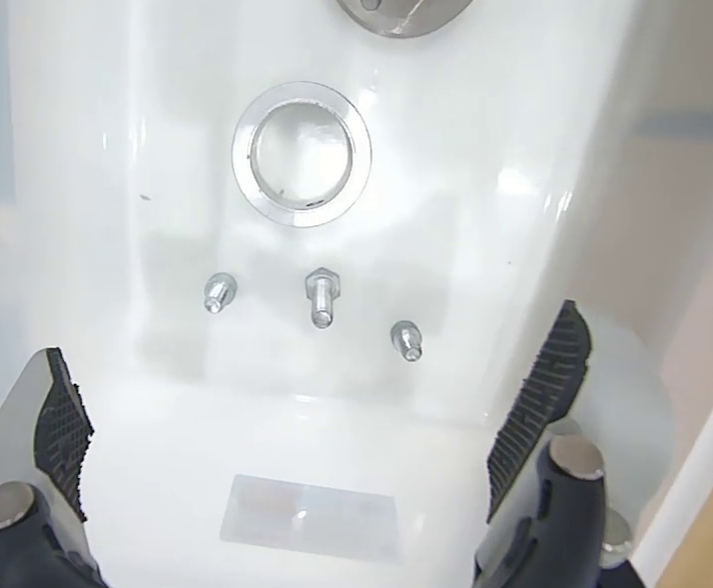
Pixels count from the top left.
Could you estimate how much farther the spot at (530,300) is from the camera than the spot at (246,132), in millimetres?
approx. 38 mm
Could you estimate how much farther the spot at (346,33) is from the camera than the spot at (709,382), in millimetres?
approx. 48 mm
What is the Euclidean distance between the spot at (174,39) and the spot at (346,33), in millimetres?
approx. 61 mm
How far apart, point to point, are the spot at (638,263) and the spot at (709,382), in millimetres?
approx. 48 mm
